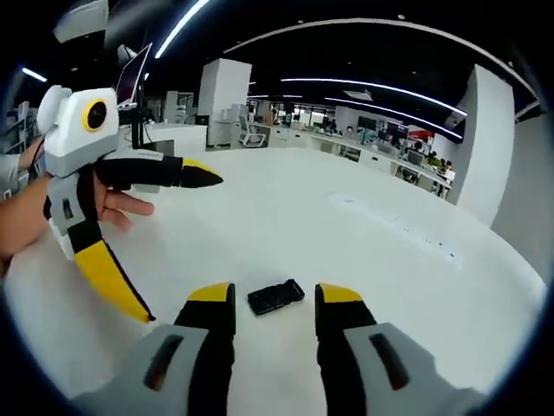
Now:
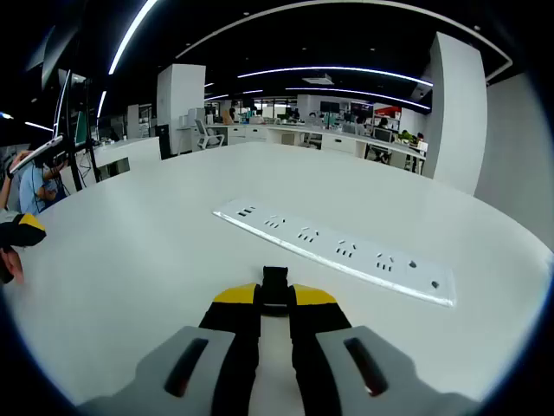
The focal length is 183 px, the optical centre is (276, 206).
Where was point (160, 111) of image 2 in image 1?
[202, 101]
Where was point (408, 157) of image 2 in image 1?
[435, 183]
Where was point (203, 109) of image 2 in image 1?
[246, 106]
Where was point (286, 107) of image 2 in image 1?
[324, 117]
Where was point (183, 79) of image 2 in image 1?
[228, 74]
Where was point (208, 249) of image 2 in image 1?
[339, 217]
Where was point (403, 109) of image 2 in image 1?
[436, 135]
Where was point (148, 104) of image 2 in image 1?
[189, 92]
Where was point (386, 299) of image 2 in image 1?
[430, 253]
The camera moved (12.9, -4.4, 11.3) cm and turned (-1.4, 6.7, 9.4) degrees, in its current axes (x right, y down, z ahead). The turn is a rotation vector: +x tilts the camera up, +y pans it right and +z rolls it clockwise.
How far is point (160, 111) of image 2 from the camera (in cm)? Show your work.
In image 1: (202, 101)
Lens distortion: too large to triangulate
Estimated depth ≈ 357.5 cm
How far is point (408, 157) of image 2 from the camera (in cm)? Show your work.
In image 1: (435, 183)
Lens distortion: too large to triangulate
Estimated depth ≈ 322.8 cm
